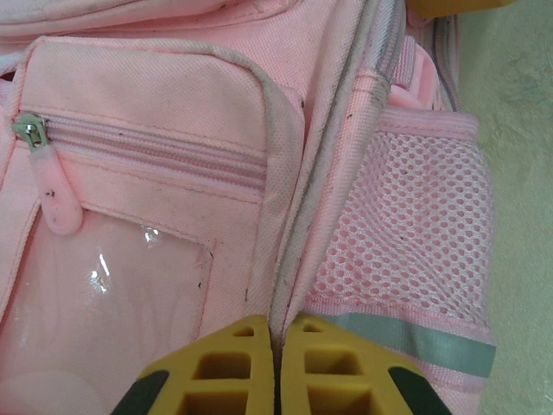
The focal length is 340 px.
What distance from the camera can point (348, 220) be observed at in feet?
0.33

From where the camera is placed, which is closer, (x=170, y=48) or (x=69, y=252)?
(x=170, y=48)

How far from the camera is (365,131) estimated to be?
8.3 cm

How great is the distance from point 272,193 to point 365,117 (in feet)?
0.10

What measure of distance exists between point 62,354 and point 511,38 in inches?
10.32

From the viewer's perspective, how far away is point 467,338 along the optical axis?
9.0 cm

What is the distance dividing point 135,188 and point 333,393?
8.4 centimetres

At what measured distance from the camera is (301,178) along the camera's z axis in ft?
0.28

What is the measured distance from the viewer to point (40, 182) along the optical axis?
0.379ft

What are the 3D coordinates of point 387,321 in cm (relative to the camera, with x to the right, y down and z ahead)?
(3.2, 3.2, 9.3)

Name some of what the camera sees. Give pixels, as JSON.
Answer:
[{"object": "mesh side pocket", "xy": [406, 216]}]

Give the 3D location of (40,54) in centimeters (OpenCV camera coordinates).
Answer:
(-8.0, -5.2, 11.5)

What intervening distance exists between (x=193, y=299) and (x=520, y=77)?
0.20 m

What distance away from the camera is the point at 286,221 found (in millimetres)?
86

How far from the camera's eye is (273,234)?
89mm

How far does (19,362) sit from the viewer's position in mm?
124

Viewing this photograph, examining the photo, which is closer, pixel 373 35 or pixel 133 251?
pixel 373 35

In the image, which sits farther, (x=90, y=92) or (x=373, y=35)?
(x=90, y=92)
